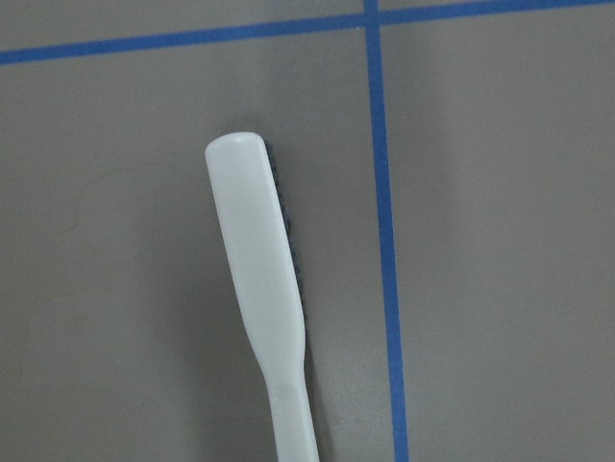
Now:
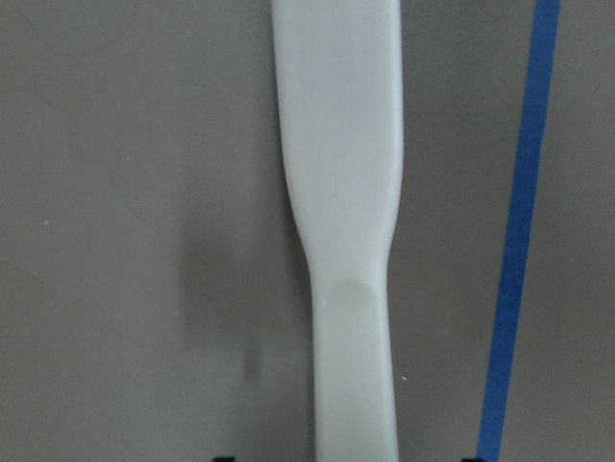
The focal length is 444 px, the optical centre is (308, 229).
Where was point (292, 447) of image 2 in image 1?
out of view
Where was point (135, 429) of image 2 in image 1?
out of view
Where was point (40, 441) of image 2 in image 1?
out of view
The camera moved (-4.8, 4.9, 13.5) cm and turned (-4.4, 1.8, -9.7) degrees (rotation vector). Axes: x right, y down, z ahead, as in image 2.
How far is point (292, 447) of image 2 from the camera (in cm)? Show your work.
In image 1: out of view, so can't triangulate
Estimated depth ~ 20.0 cm
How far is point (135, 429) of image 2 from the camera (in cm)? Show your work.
In image 1: out of view, so can't triangulate
Estimated depth ~ 20.3 cm
